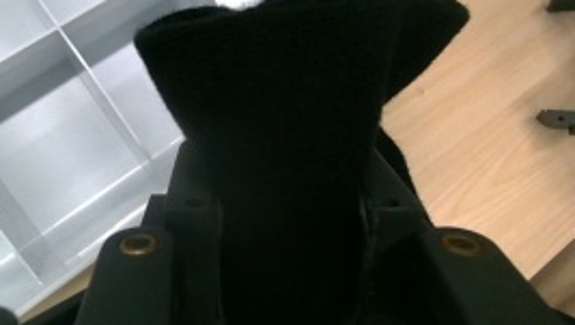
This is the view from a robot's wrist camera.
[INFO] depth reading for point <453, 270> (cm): 6.9
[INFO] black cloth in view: yes
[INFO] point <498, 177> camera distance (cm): 33.2
